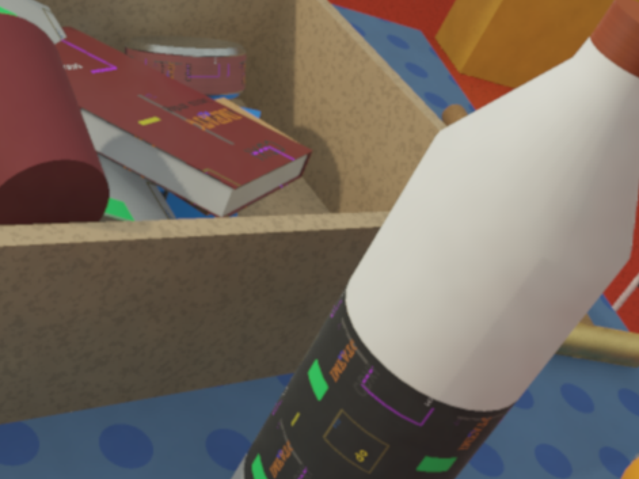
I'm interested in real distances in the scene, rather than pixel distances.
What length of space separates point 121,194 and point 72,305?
0.300 ft

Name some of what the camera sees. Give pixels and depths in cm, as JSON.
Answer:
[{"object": "bottle", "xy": [449, 316], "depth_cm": 36.9}, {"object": "book", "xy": [175, 130], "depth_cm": 56.2}]

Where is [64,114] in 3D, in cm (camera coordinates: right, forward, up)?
(-11.4, 44.7, 5.6)

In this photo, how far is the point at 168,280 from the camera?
477 mm

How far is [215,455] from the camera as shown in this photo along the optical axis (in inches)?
20.82

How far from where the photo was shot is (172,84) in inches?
25.26

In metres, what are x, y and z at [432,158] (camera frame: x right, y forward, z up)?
(0.043, 0.374, 0.031)

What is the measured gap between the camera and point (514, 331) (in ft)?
1.21

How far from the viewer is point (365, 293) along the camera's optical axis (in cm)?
39.8

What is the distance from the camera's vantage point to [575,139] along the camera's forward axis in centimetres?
34.4

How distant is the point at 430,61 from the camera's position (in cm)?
111.4

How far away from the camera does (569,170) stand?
345 mm
